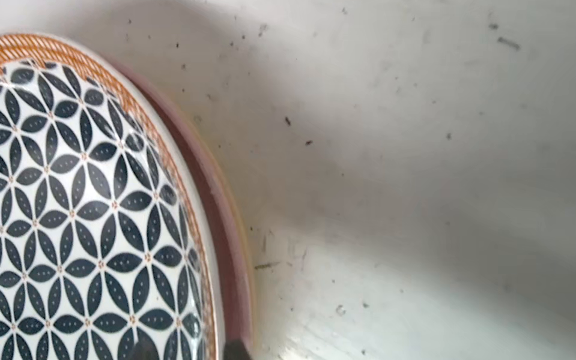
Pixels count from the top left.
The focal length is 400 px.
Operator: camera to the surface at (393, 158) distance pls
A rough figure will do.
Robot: 17 cm
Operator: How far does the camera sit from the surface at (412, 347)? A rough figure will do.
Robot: 17 cm
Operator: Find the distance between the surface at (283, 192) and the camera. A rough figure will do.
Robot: 17 cm
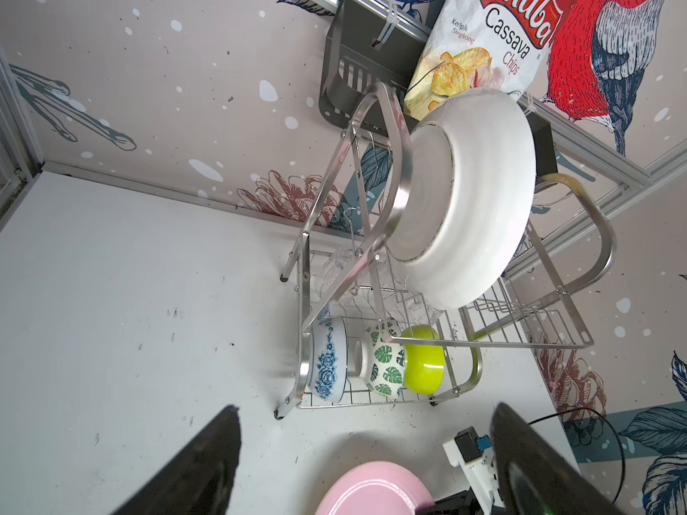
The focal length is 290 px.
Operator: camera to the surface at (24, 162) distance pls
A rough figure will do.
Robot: 51 cm
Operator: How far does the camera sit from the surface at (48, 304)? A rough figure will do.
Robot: 43 cm
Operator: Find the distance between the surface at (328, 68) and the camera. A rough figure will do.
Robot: 35 cm
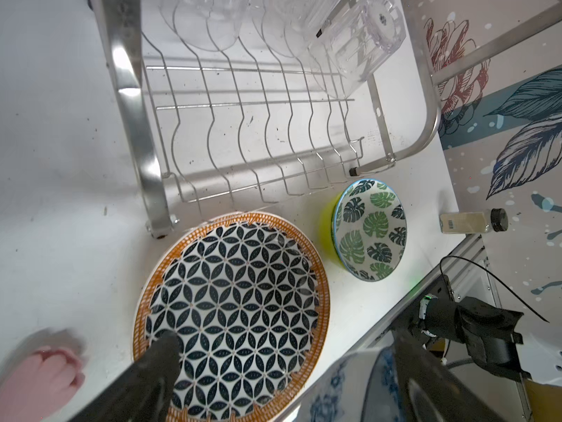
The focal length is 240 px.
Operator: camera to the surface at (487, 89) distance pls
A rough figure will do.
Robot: 53 cm
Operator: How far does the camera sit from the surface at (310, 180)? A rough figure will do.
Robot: 36 cm
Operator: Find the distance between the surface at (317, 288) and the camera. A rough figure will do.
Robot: 29 cm
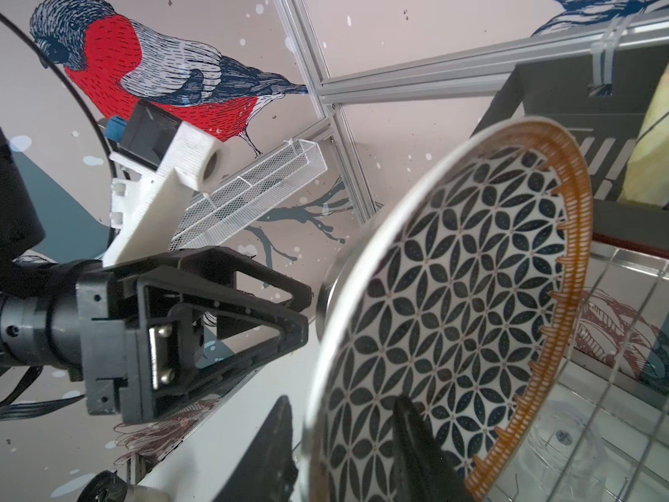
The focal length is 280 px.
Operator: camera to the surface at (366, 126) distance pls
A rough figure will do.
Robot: 57 cm
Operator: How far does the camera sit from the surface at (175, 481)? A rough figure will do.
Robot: 55 cm
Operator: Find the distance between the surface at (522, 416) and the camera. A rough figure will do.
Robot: 19 cm
